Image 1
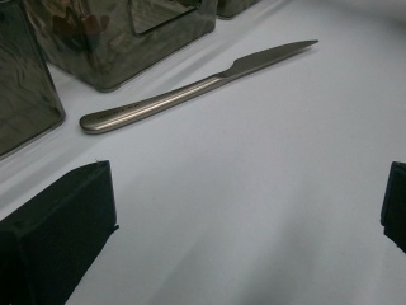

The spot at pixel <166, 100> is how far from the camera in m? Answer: Roughly 0.203 m.
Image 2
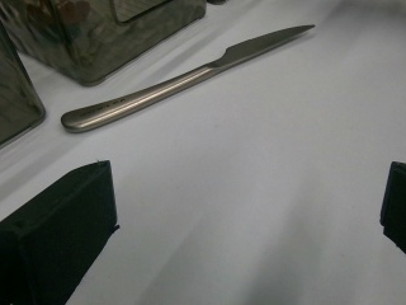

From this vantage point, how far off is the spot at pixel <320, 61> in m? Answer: 0.235 m from the camera.
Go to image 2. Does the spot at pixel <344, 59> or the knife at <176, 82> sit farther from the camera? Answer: The spot at pixel <344, 59> is the more distant one.
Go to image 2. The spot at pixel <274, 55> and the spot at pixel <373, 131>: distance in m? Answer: Estimated: 0.105 m.
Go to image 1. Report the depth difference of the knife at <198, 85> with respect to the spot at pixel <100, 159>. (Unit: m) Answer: About 0.044 m.
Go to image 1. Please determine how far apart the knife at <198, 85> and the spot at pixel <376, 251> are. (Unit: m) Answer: About 0.161 m, straight-line.
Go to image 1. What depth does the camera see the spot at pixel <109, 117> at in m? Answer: 0.189 m from the camera.
